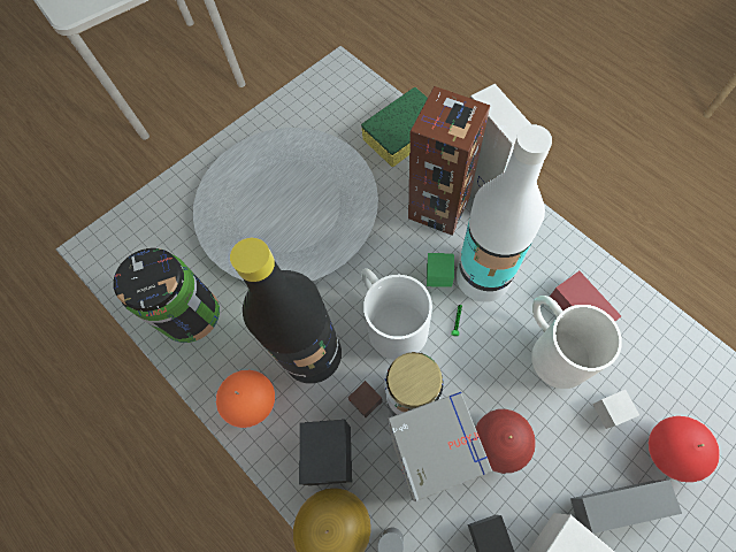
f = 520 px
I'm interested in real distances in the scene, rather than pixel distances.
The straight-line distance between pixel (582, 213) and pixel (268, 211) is 47.5 inches.
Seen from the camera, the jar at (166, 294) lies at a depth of 22.8 inches.
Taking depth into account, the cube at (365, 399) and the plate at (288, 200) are 12.5 inches apart.
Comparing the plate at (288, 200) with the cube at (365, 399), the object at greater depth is the plate.
